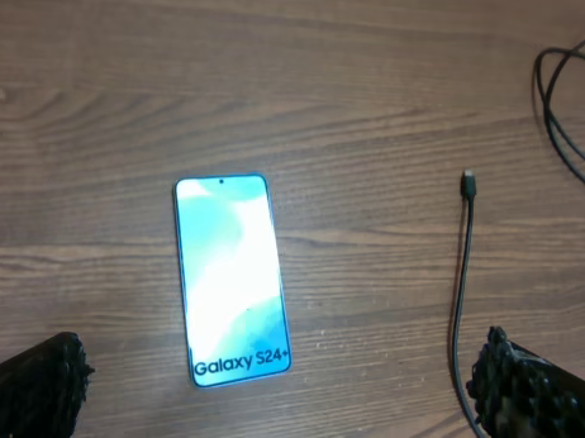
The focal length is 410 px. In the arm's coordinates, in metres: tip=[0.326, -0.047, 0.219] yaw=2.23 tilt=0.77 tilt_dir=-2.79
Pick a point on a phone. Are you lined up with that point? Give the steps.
Phone: pixel (237, 328)
Spot straight below the gripper: (199, 334)
Offset right in the picture ≈ 0.028 m
Offset up in the picture ≈ 0.005 m
Picture right, in the arm's axes = (cos(yaw), sin(yaw)) = (cos(2.23), sin(2.23)) = (-0.612, 0.790)
Picture up, in the arm's axes = (-sin(yaw), cos(yaw)) = (-0.790, -0.612)
Move = offset right × picture right + offset up × picture up = 0.028 × (-0.612, 0.790) + 0.005 × (-0.790, -0.612) = (-0.021, 0.019) m
New position = tip + move = (0.326, -0.047) + (-0.021, 0.019) = (0.305, -0.028) m
Distance to move = √((-0.021)² + 0.019²) = 0.028 m
Lined up (within 0.02 m)? 0.028 ≥ 0.02, so no
